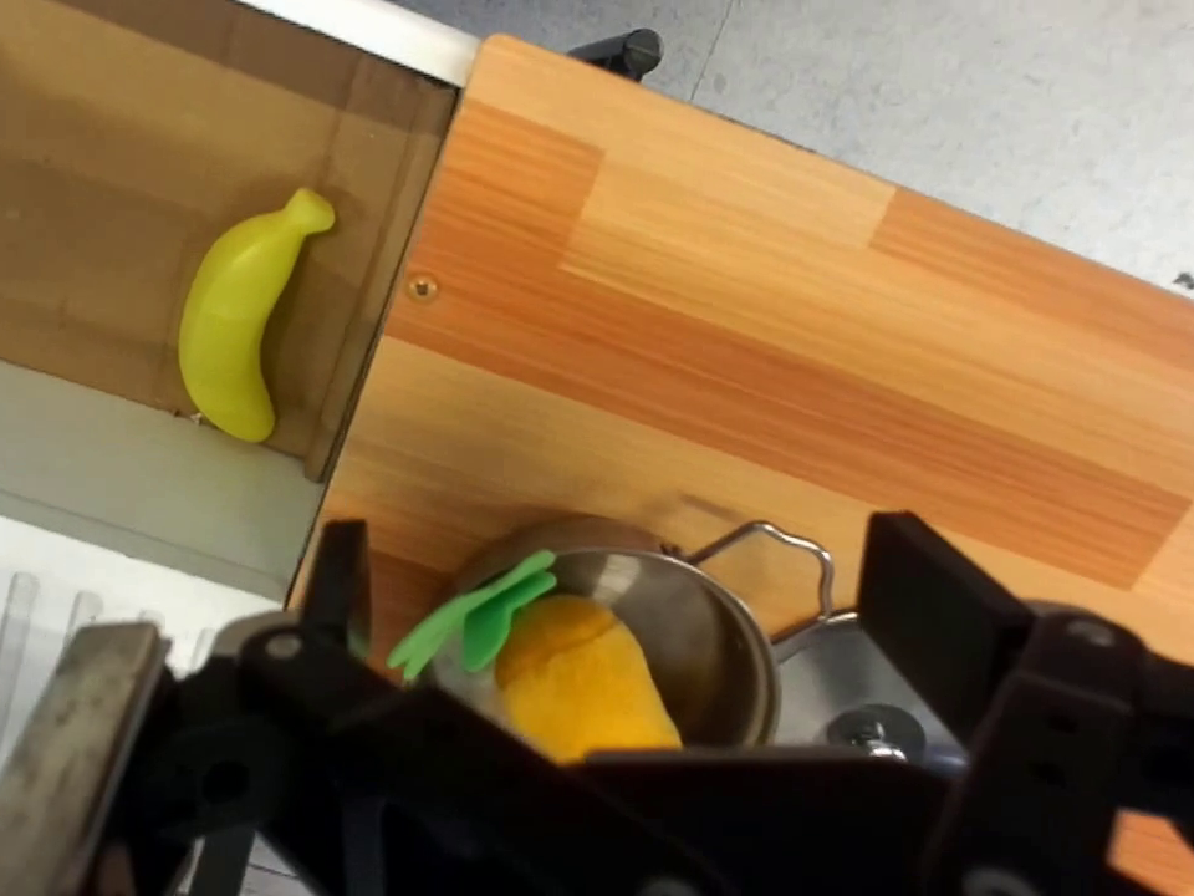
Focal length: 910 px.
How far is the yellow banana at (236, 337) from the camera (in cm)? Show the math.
Real span ≈ 8.3 cm
Endpoints: (211, 425), (274, 210)
Span in pixels = √((274 - 211)² + (425 - 210)²) = 224 px
Distance from the camera = focal length × real span / span in pixels = 910 × 8.3 / 224 = 33.7 cm
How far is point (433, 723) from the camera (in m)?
0.090
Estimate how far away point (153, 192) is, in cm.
34.3
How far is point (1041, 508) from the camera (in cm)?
26.6
